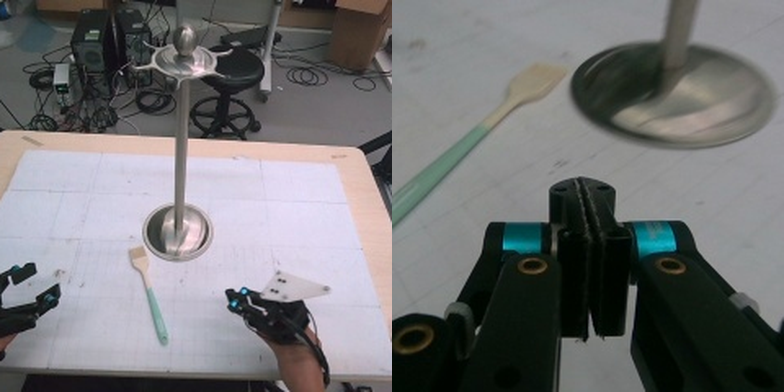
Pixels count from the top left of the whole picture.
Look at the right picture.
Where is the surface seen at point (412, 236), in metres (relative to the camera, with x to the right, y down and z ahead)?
(-0.094, 0.021, 0.179)

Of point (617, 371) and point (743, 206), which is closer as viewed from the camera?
point (617, 371)

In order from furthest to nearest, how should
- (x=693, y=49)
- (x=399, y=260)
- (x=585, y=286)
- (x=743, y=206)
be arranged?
(x=693, y=49) → (x=743, y=206) → (x=399, y=260) → (x=585, y=286)

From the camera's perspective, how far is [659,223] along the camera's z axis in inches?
3.45

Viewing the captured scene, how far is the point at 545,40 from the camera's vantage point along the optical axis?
335mm

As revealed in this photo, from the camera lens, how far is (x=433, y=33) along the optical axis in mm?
353

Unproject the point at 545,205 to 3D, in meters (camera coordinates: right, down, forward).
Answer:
(-0.024, 0.005, 0.196)

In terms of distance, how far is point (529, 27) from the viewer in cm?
35.7

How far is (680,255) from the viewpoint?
0.248ft

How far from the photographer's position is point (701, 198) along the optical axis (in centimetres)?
20.1

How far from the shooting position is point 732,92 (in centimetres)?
25.7

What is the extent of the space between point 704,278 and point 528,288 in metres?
0.032

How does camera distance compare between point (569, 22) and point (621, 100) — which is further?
point (569, 22)

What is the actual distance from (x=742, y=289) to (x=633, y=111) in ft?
0.438

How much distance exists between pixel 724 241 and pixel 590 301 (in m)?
0.119

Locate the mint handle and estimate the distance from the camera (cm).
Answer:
[423, 185], 20.4 cm

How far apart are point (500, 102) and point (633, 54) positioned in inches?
4.57

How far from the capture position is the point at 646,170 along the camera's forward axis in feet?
0.705
